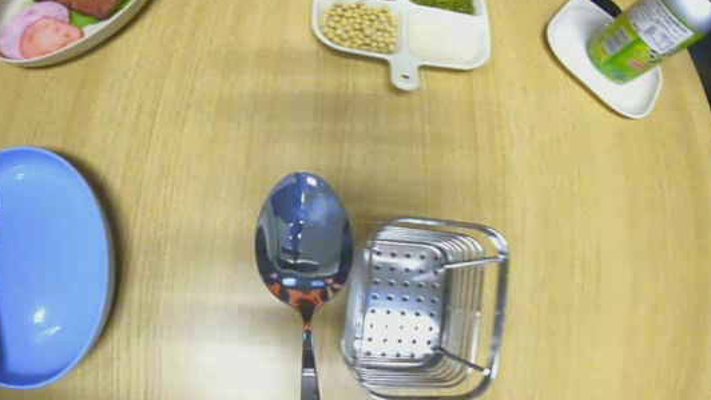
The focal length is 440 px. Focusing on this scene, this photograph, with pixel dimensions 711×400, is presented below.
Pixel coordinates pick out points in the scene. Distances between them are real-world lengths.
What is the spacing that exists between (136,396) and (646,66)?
0.54 m

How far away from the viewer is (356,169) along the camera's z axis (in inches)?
12.56

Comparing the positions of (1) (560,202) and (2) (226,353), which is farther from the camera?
(1) (560,202)

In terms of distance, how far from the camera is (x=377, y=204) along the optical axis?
0.31 metres

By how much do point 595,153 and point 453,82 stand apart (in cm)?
14.2

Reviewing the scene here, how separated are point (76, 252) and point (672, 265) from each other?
506 millimetres

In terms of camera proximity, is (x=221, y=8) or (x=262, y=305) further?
(x=221, y=8)

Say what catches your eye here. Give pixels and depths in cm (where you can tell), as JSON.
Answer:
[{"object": "spoon", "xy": [304, 249], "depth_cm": 16.3}, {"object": "plate", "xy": [48, 269], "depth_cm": 27.3}, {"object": "wire cutlery holder", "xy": [427, 309]}]

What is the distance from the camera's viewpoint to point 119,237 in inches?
11.44

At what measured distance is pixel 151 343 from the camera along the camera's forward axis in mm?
274

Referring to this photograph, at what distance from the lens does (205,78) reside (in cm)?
32.9

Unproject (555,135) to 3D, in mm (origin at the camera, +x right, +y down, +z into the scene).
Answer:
(170, -66, 343)

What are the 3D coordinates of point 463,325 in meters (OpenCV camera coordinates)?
(0.078, 0.100, 0.292)

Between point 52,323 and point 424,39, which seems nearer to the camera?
point 52,323

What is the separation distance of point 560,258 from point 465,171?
4.25 inches

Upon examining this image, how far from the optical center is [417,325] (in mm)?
291

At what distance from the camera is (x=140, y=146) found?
1.017ft

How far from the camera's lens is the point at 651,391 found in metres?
0.29
